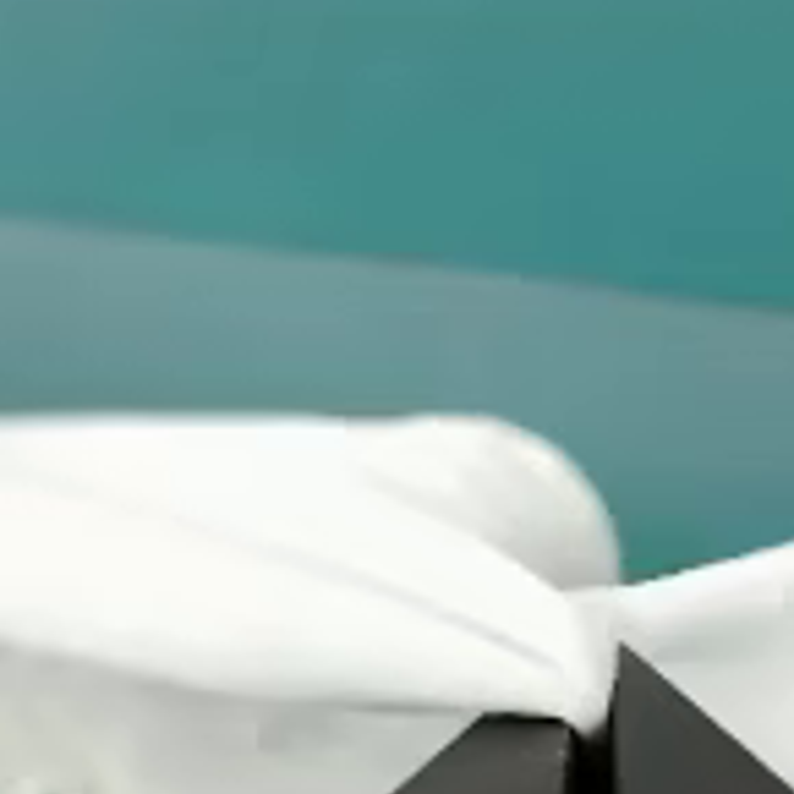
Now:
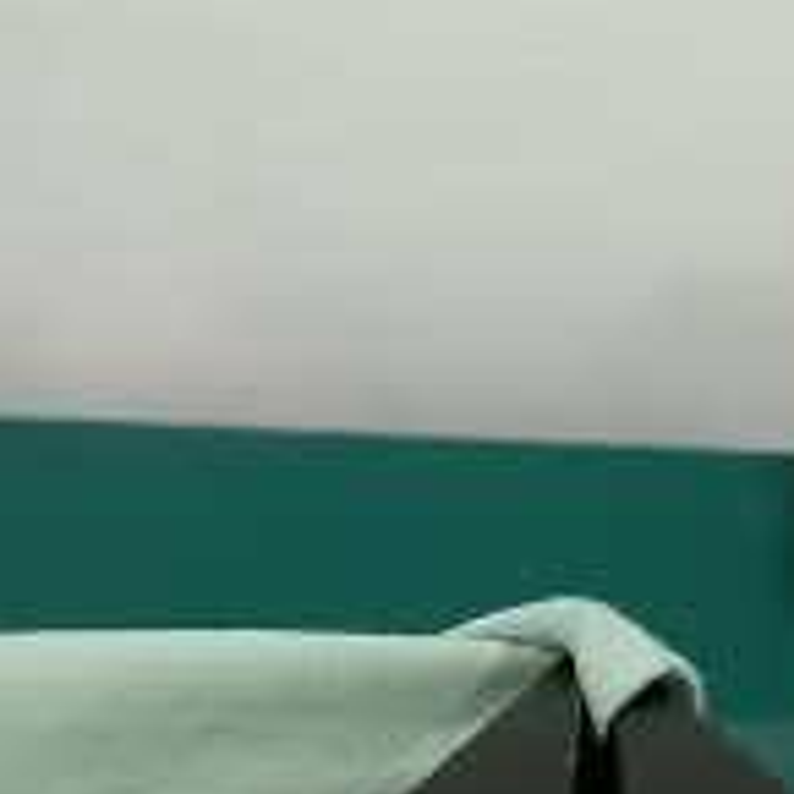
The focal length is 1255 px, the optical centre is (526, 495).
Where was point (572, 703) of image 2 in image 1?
on the gripper
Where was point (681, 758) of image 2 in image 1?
on the gripper
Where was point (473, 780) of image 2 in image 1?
on the gripper
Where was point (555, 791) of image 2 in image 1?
on the gripper
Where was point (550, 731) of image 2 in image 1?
on the gripper
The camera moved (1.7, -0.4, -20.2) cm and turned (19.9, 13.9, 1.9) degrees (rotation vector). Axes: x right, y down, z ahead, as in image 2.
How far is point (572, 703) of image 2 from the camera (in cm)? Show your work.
Match in image 1: it moves with the camera, so can't triangulate
Estimated depth ≈ 14.7 cm
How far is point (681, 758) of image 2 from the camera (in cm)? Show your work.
Match in image 1: it moves with the camera, so can't triangulate
Estimated depth ≈ 12.9 cm
